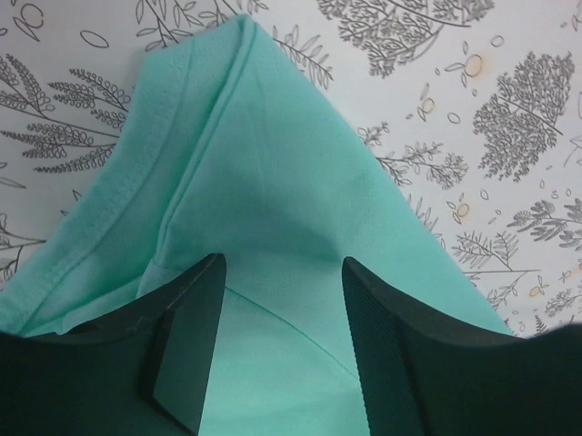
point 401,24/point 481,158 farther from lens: point 481,158
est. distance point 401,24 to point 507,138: 85 mm
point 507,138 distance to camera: 176 mm
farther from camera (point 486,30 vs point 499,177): point 499,177
